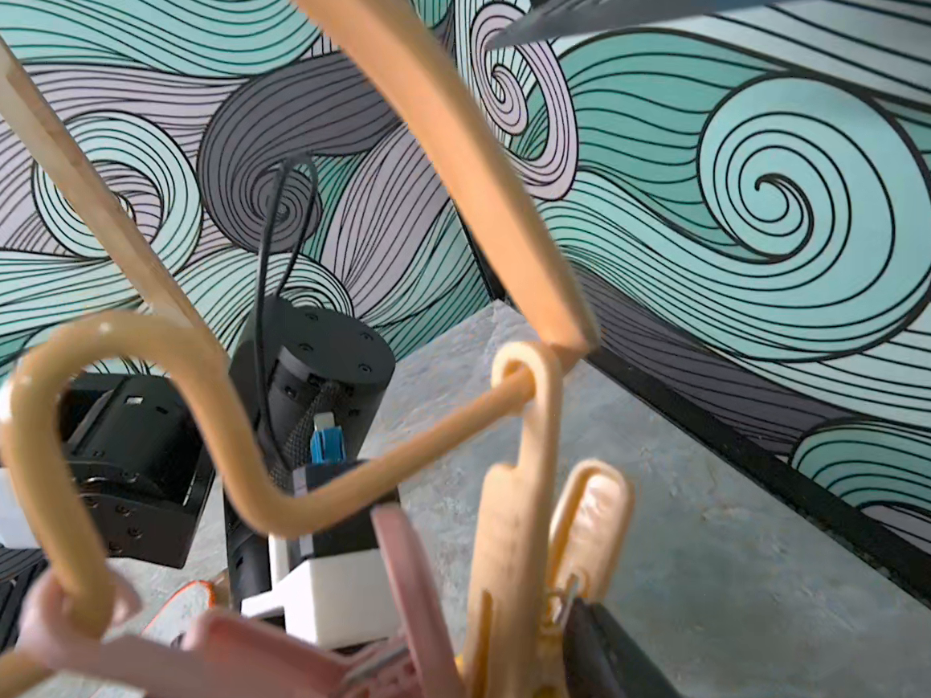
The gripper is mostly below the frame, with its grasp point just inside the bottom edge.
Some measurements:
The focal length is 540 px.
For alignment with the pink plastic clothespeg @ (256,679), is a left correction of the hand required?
yes
